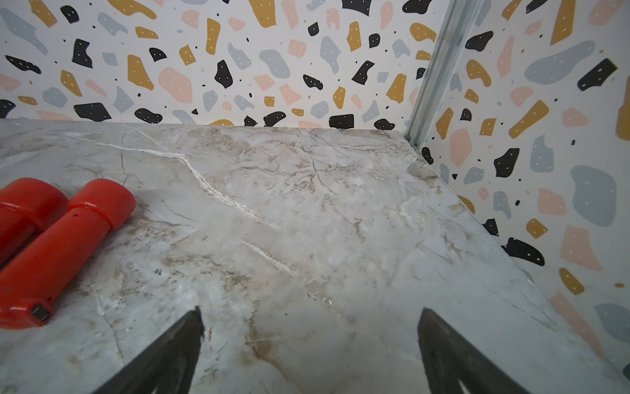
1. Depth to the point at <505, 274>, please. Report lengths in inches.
9.0 inches
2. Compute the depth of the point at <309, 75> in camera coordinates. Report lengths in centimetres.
43.1 centimetres
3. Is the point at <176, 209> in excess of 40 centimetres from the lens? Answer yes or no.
No
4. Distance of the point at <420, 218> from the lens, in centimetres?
28.1 centimetres
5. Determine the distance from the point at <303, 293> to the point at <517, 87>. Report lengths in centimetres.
38.3 centimetres
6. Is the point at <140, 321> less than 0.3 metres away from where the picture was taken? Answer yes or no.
Yes
